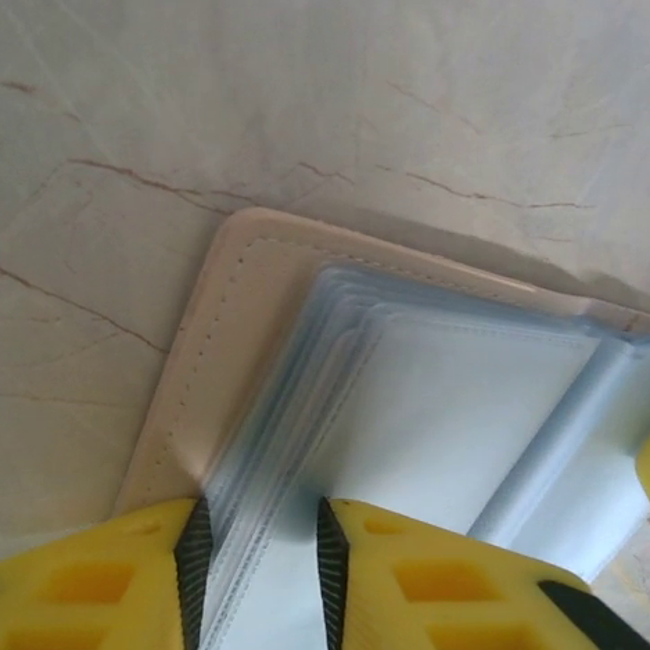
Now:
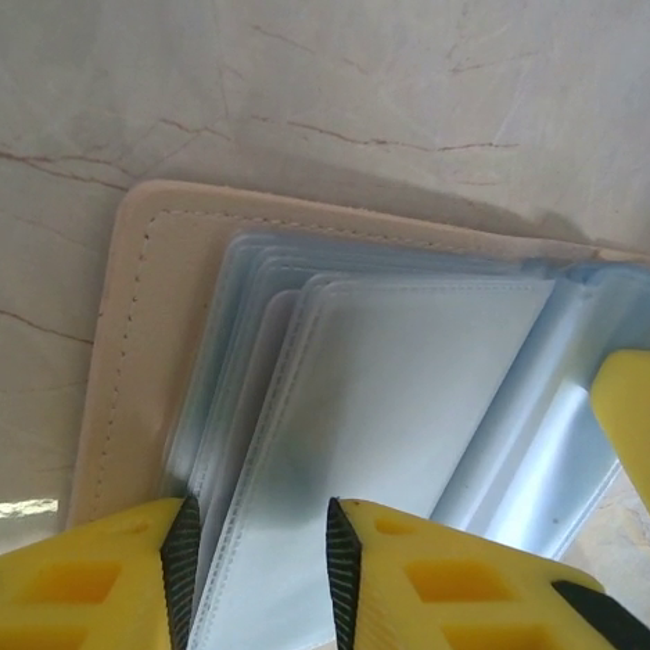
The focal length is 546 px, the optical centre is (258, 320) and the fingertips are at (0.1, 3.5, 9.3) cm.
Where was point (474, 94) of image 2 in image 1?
[567, 158]
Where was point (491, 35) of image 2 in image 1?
[590, 106]
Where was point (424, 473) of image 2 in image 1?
[451, 514]
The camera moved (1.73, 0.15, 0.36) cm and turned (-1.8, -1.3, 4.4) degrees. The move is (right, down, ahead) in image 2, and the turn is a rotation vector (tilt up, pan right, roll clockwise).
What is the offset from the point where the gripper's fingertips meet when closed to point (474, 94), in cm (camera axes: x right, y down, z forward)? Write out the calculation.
Match in image 1: (567, 158)
Lens distortion: small
Without the rotation = (567, 158) rotated by (1.8, 1.3, -4.4) degrees = (573, 113)
Shift in x = 573 - 474 = 99 px
Pixels from centre = 573 - 258 = 315 px
Depth = (focal length * move right - pixels from centre * move ahead) / shift = (546 * 1.73 - 315 * 0.36) / 99 = (944.58 - 113.4) / 99 = 831.18 / 99 = 8.4 cm
Right of the camera = (x - centre x) * depth / focal length = (474 - 258) * 8.4 / 546 = 3.3 cm
Down from the camera = (y - centre y) * depth / focal length = (94 - 320) * 8.4 / 546 = -3.5 cm
From the fingertips = (right, down, depth) - fingertips = (3.3, -3.5, 8.4) - (0.1, 3.5, 9.3) = (3.2, -7.0, -0.9) cm
Would the fingertips close on that exact spot? no
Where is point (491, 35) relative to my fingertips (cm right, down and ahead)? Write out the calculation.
Match in image 1: (590, 106)
Lens distortion: small
Without the rotation = (590, 106) rotated by (1.8, 1.3, -4.4) degrees = (593, 57)
Shift in x = 593 - 491 = 102 px
Pixels from centre = 593 - 258 = 335 px
Depth = (focal length * move right - pixels from centre * move ahead) / shift = (546 * 1.73 - 335 * 0.36) / 102 = (944.58 - 120.6) / 102 = 823.98 / 102 = 8.1 cm
Right of the camera = (x - centre x) * depth / focal length = (491 - 258) * 8.1 / 546 = 3.5 cm
Down from the camera = (y - centre y) * depth / focal length = (35 - 320) * 8.1 / 546 = -4.2 cm
From the fingertips = (right, down, depth) - fingertips = (3.5, -4.2, 8.1) - (0.1, 3.5, 9.3) = (3.4, -7.7, -1.2) cm
Would the fingertips close on that exact spot? no
